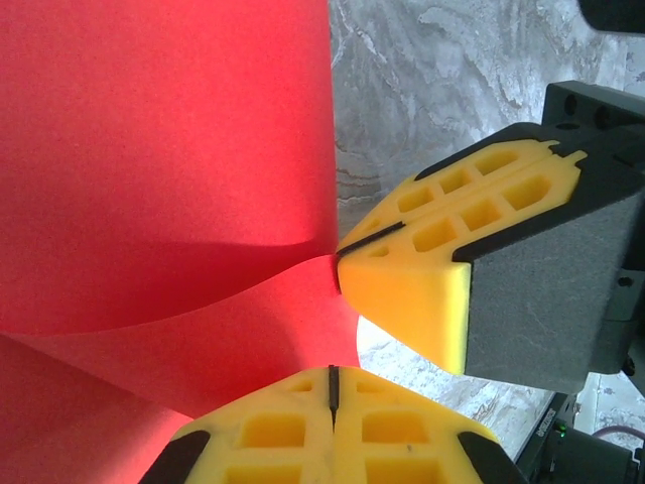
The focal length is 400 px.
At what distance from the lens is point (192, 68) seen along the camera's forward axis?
8.3 centimetres

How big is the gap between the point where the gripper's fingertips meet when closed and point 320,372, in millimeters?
10

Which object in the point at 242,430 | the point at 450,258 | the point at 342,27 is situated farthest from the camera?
the point at 342,27

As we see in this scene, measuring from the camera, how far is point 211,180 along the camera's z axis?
0.089m

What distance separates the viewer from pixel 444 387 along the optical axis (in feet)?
0.667

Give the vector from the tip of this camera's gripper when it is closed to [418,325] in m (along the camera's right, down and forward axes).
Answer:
(0.021, -0.015, 0.005)

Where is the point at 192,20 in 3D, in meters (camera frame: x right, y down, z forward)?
(-0.028, -0.047, 0.082)

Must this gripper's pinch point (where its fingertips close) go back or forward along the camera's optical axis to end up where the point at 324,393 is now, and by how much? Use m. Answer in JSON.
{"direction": "back", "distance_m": 0.017}

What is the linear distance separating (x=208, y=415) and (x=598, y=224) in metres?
0.083

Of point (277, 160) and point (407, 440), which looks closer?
point (407, 440)

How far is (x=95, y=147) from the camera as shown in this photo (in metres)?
0.072

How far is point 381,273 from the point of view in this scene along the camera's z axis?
0.326 feet

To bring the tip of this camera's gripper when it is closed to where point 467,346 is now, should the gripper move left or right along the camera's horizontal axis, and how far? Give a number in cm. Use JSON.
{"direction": "right", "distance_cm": 3.3}

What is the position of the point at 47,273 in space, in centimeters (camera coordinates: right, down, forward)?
(-4.9, 0.5, 6.9)

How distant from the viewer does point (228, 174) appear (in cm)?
9.2

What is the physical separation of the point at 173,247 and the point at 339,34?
0.081 meters

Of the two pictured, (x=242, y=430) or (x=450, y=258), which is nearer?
(x=242, y=430)

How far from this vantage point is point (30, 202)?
6.6cm

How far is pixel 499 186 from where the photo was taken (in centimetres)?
9.9

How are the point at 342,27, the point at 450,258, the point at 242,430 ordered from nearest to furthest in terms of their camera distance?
the point at 242,430 → the point at 450,258 → the point at 342,27

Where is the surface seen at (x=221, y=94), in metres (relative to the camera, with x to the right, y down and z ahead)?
(-0.024, -0.033, 0.088)

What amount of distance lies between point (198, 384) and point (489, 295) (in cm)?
6.8

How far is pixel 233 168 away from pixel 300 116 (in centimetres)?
2.7

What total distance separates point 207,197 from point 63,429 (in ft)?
0.177

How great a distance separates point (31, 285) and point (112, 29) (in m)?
0.049

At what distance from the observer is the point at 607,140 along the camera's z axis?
0.305 feet

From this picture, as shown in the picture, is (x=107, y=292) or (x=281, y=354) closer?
(x=107, y=292)
